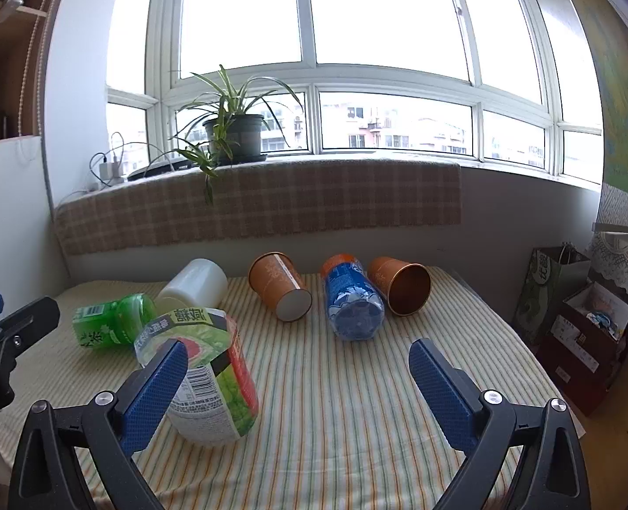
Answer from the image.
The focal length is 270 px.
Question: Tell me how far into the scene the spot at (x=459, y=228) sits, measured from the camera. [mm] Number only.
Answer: 521

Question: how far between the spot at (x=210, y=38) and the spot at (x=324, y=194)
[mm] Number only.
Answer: 1154

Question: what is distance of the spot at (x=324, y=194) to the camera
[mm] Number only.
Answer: 481

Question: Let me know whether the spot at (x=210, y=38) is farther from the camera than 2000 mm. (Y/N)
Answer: N

